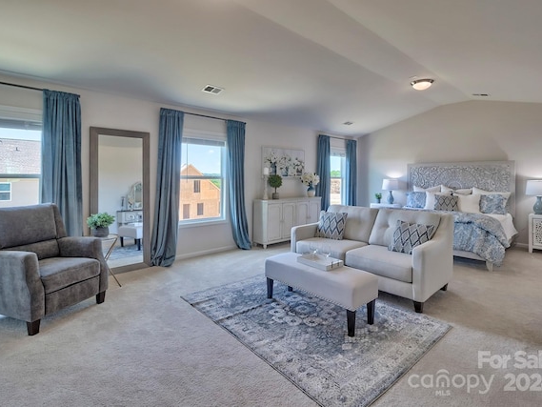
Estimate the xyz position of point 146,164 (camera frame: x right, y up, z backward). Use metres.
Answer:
(-1.82, 0.57, -4.47)

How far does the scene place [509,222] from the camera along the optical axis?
538cm

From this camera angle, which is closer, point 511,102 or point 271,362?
point 271,362

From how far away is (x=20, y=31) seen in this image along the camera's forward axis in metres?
2.72

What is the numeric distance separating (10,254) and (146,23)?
7.74 feet

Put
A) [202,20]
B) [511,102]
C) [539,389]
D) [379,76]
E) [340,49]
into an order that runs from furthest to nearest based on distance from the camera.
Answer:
[511,102] → [379,76] → [340,49] → [202,20] → [539,389]

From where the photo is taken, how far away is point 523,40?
112 inches

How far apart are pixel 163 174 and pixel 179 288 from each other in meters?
1.78

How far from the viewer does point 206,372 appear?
2088 mm

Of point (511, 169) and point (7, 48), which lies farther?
point (511, 169)

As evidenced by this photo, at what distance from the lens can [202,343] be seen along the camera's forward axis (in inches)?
96.0

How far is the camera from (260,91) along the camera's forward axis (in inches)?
180

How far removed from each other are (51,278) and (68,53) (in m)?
2.22

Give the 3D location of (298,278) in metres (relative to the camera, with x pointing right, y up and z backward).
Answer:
(0.26, -0.72, -2.91)

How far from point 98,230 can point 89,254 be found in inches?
18.4

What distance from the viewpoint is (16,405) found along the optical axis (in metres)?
1.77

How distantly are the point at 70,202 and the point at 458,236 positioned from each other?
539 cm

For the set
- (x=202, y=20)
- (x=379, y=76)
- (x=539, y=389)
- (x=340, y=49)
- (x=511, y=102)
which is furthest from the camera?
(x=511, y=102)

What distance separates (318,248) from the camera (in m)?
3.78

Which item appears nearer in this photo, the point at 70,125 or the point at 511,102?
the point at 70,125

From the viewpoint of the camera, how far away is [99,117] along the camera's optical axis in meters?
4.04

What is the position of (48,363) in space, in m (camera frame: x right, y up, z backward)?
(-1.58, -1.14, -2.18)

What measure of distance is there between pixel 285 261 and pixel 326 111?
3667mm
